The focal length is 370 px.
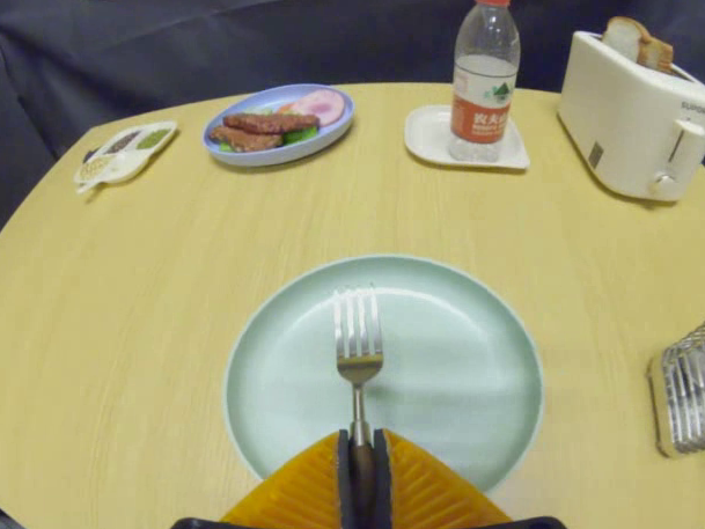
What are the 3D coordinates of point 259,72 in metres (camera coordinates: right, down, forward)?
(-0.189, -0.443, 0.638)

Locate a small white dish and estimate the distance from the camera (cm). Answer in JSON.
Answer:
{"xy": [124, 153], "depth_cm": 47.0}

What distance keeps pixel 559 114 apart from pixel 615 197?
195mm

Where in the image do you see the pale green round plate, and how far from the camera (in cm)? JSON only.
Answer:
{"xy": [450, 370], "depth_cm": 24.2}

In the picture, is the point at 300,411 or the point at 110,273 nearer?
the point at 300,411

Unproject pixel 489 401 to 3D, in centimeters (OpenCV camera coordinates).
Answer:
(9.1, 10.5, 22.2)

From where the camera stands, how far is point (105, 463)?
0.201 metres

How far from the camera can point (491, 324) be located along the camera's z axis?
0.252 m

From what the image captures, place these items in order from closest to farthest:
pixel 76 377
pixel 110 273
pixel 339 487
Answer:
pixel 339 487
pixel 76 377
pixel 110 273

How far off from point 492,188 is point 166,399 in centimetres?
37.8

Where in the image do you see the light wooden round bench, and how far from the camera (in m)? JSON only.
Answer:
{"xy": [103, 314], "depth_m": 0.298}

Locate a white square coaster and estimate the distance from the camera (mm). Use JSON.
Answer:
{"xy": [433, 145], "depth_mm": 416}

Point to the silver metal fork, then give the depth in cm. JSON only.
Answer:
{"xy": [358, 347], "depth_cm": 19.2}

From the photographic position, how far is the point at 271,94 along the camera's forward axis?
1.685ft

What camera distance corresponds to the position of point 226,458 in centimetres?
21.1

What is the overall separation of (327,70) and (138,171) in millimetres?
422

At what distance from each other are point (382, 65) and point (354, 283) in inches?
22.39

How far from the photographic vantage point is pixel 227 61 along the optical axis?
2.015 feet

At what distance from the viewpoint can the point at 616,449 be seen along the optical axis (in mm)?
182

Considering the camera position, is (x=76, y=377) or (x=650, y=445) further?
(x=76, y=377)

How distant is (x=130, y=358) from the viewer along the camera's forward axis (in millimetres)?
266

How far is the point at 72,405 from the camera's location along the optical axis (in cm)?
23.4

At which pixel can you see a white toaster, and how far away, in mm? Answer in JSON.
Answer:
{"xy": [636, 122], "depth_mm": 254}
